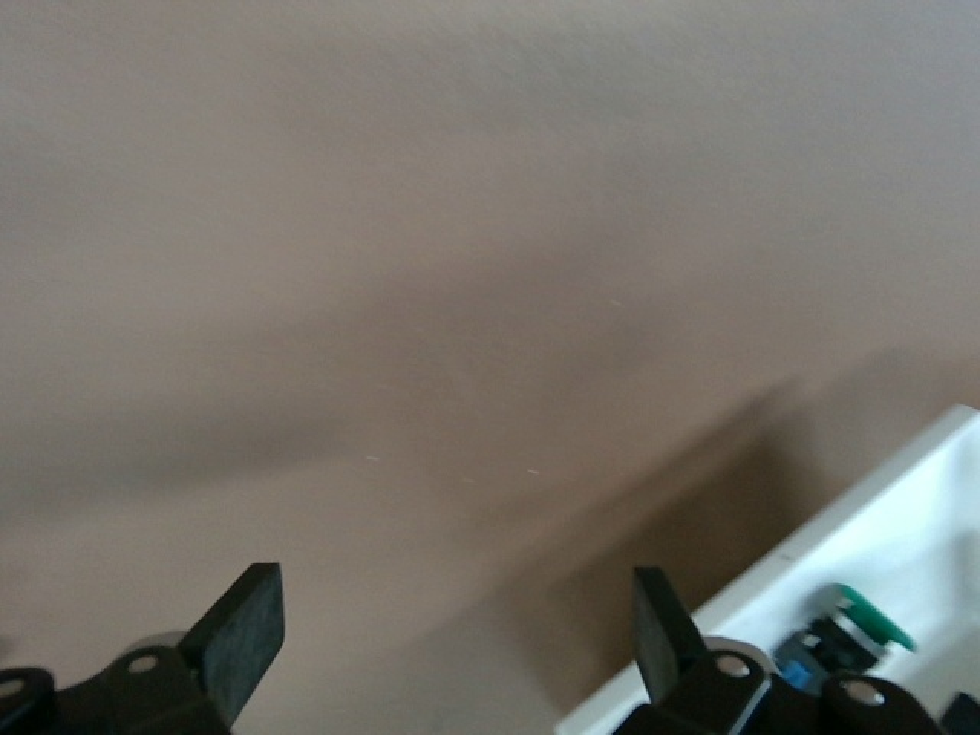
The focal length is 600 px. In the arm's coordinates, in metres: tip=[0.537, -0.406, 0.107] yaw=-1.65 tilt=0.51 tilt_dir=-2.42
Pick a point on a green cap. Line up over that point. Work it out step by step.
Green cap: pixel (870, 616)
Going straight down, the gripper lands at: (374, 416)
Error right in the image ≈ 0.231 m
Error up in the image ≈ -0.125 m
Image right, in the arm's axes = (cos(yaw), sin(yaw)) = (cos(-1.65), sin(-1.65)) = (-0.079, -0.997)
Image up, in the arm's axes = (-sin(yaw), cos(yaw)) = (0.997, -0.079)
Move = error right · image right + error up · image up = 0.231 · (-0.079, -0.997) + (-0.125) · (0.997, -0.079) = (-0.143, -0.220) m
New position = tip + move = (0.537, -0.406) + (-0.143, -0.220) = (0.394, -0.626) m
Distance to move = √((-0.143)² + (-0.220)²) = 0.262 m
Already lined up (within 0.02 m)? 0.262 ≥ 0.02, so no
